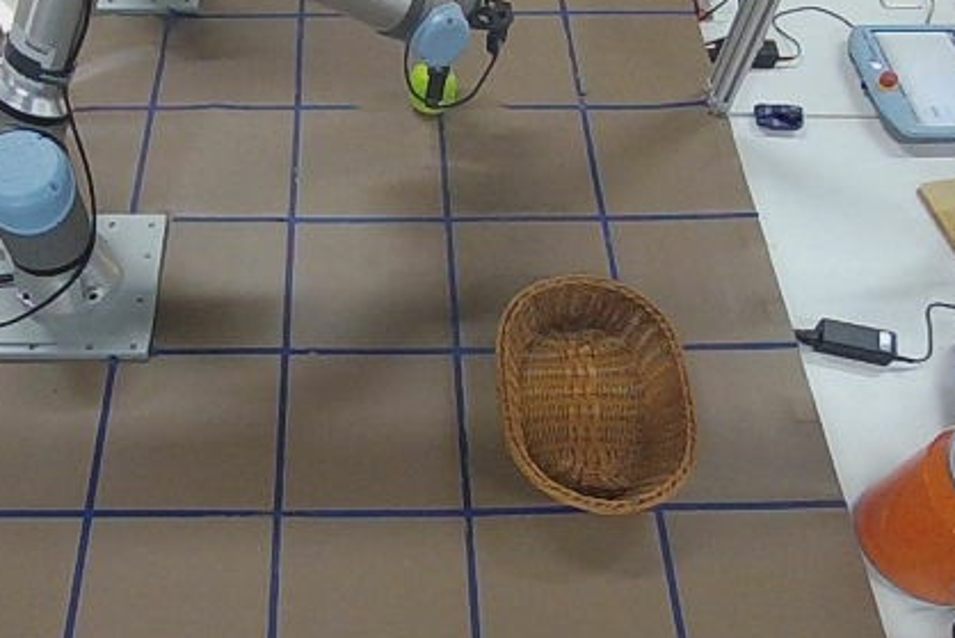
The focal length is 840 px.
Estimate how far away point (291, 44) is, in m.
1.503
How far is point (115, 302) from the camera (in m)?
1.204
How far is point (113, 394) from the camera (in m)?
1.150
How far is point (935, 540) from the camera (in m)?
0.971
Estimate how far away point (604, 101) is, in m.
1.424
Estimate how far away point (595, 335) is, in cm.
117.2
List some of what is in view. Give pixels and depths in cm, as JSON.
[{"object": "blue teach pendant", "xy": [924, 85], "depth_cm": 151.5}, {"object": "black laptop charger", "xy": [871, 344], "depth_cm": 124.7}]
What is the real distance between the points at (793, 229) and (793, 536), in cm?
58.7
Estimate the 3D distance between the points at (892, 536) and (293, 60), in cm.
117.3
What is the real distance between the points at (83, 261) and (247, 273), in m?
0.237
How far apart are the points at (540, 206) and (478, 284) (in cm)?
18.3
